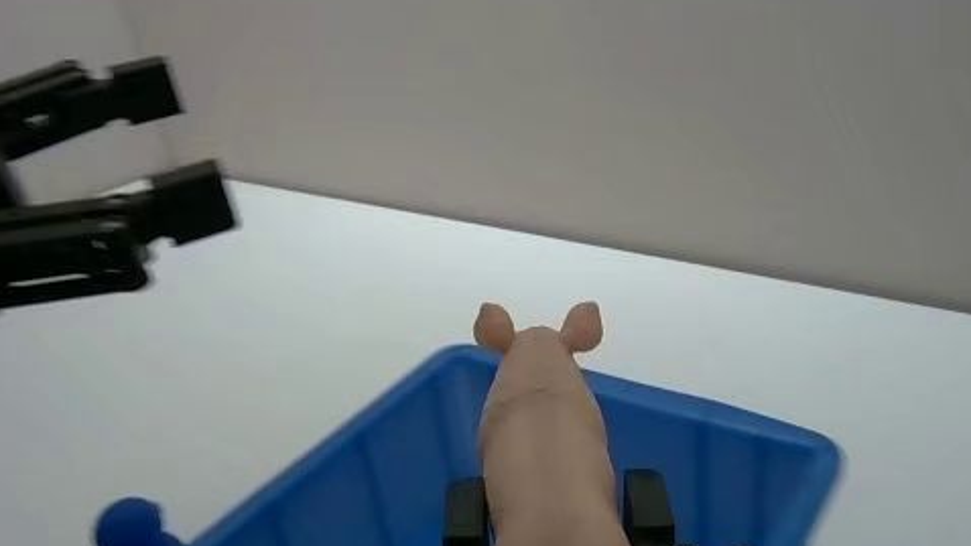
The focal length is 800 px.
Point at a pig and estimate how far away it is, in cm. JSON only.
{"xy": [541, 421], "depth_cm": 16.2}
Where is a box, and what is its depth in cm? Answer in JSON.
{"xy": [275, 542], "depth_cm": 29.2}
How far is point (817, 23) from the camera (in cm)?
47.1
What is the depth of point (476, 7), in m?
0.603
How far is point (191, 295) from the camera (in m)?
0.609
